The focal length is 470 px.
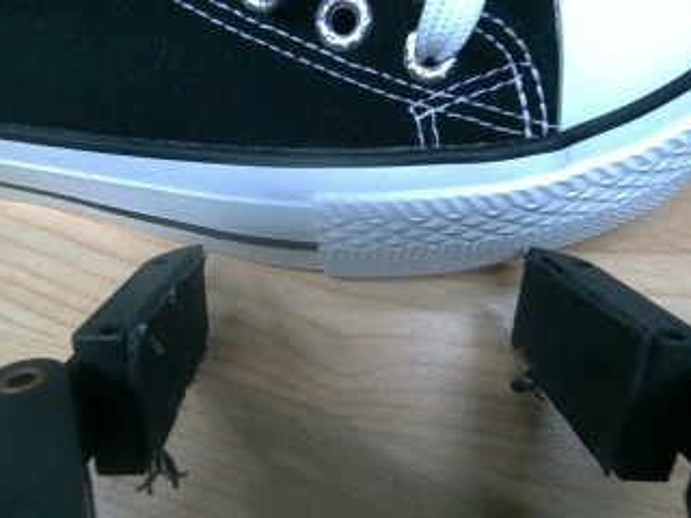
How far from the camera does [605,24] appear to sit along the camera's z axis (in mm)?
101

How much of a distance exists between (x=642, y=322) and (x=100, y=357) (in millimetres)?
74

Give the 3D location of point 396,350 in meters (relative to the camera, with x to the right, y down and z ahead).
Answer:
(0.011, 0.021, 0.106)

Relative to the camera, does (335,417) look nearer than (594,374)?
No

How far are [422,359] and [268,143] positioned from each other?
0.057m

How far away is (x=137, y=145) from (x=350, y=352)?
63 mm

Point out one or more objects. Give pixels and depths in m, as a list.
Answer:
- black-and-white sneaker (290, 130): 0.089 m

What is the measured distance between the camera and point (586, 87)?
97 mm

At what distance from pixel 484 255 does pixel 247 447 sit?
0.065 metres

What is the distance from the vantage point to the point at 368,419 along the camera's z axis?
99 millimetres

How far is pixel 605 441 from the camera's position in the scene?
0.072 meters

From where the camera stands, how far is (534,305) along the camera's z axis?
8.6cm

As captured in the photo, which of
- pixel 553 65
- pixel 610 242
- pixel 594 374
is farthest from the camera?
pixel 610 242

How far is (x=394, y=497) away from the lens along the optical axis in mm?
92

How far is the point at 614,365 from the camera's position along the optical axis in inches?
2.74

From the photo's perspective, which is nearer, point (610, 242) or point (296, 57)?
point (296, 57)

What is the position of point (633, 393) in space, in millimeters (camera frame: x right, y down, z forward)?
(39, 18, 67)

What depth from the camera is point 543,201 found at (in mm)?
94
